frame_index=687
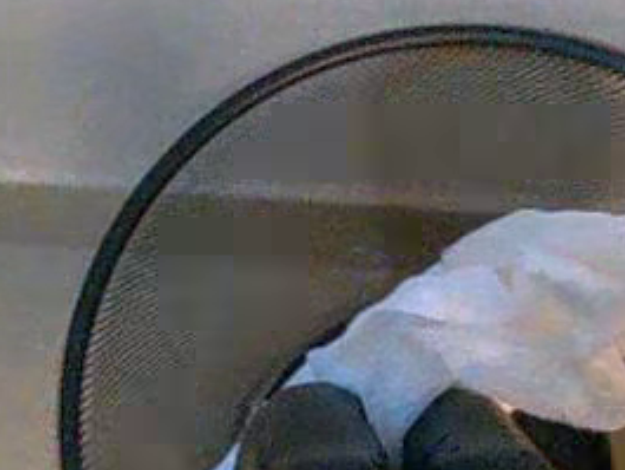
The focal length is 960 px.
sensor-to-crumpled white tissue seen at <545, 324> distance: 102 mm.
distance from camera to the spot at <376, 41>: 328 mm.
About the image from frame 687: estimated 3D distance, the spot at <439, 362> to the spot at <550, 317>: 16 mm.
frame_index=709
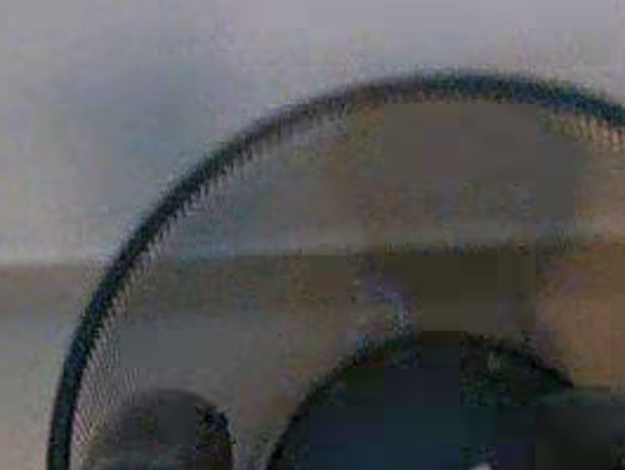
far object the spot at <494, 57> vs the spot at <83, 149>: The spot at <83, 149>.
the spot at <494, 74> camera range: 323 mm.
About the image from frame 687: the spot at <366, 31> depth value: 341 mm.
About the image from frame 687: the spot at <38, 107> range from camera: 435 mm.
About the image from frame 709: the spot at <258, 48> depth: 321 mm.
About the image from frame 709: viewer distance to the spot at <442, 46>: 314 mm.
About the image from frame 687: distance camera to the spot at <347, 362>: 97 mm.
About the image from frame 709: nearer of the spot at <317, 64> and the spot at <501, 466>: The spot at <317, 64>.
